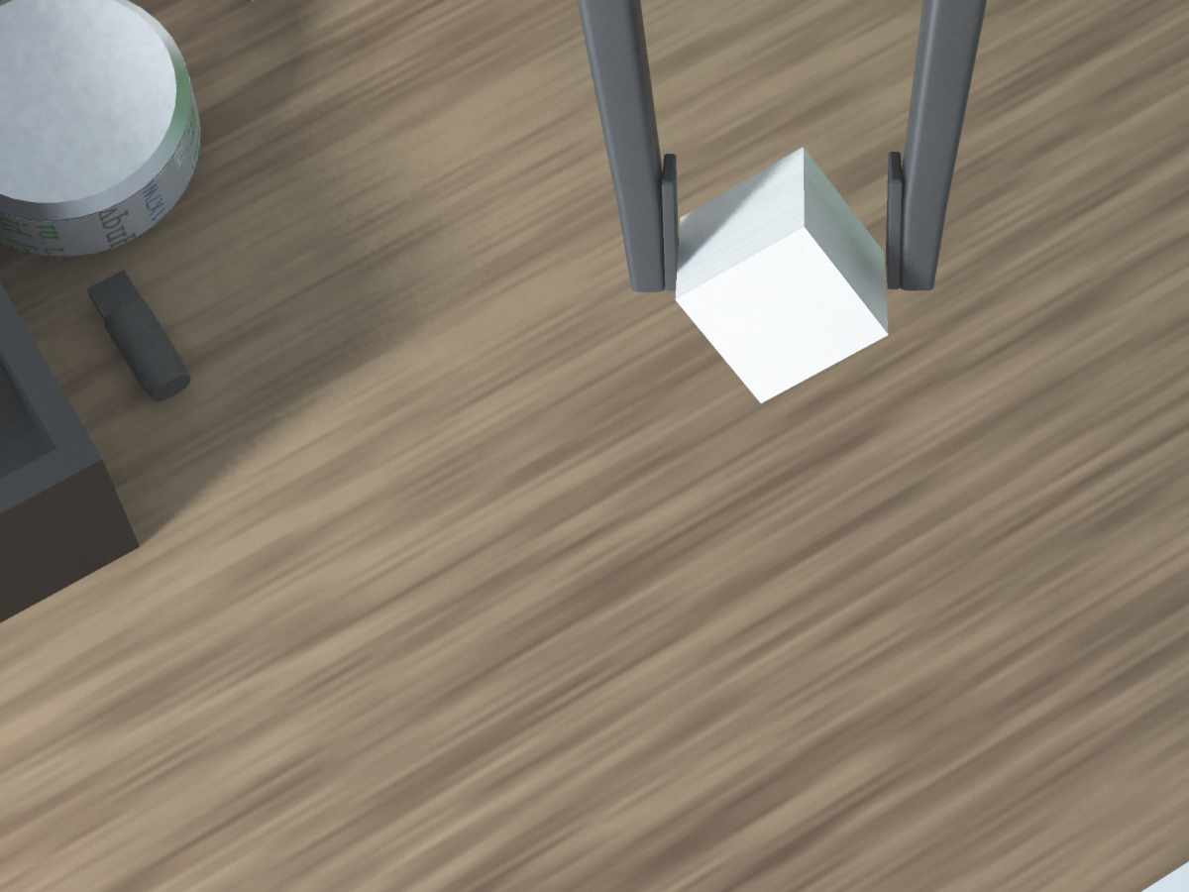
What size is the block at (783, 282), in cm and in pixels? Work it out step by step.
Real span ≈ 4.0 cm
Edges: (729, 189), (831, 365)
Apparent span = sqrt((831 - 729)^2 + (365 - 189)^2) = 203 px
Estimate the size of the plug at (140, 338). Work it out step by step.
Real span ≈ 4.5 cm
Edges: (104, 279), (175, 394)
Apparent span = sqrt((175 - 104)^2 + (394 - 279)^2) = 135 px
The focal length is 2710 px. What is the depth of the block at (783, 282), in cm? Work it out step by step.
Depth = focal length * real span / apparent span = 2710 * 4.0 / 203 = 53.4 cm
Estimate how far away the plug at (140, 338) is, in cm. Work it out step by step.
Depth = focal length * real span / apparent span = 2710 * 4.5 / 135 = 90.3 cm
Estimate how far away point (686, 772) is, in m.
0.820
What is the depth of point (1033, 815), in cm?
81.7
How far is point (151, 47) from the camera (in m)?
0.871
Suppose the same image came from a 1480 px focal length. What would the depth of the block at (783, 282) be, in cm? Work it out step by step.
Depth = focal length * real span / apparent span = 1480 * 4.0 / 203 = 29.2 cm
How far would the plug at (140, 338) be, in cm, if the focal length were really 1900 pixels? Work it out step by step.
Depth = focal length * real span / apparent span = 1900 * 4.5 / 135 = 63.3 cm
